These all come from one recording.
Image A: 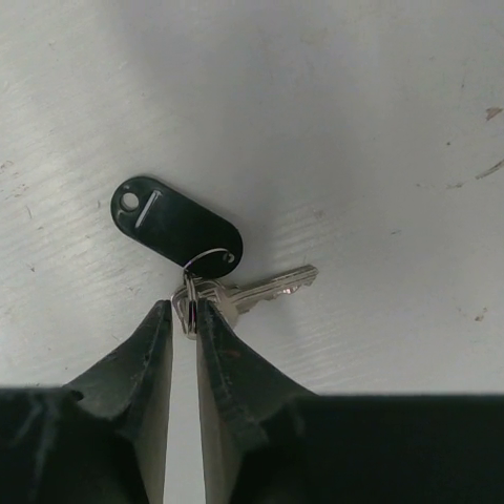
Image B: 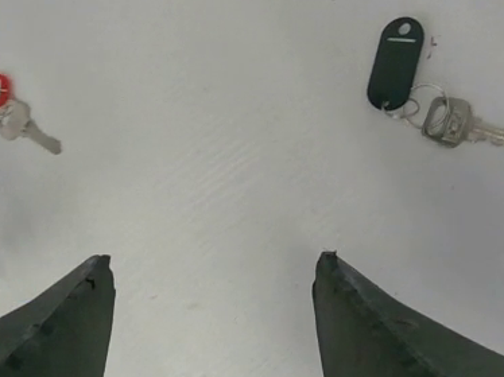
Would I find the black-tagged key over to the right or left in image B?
Right
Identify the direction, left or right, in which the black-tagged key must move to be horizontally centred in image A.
Right
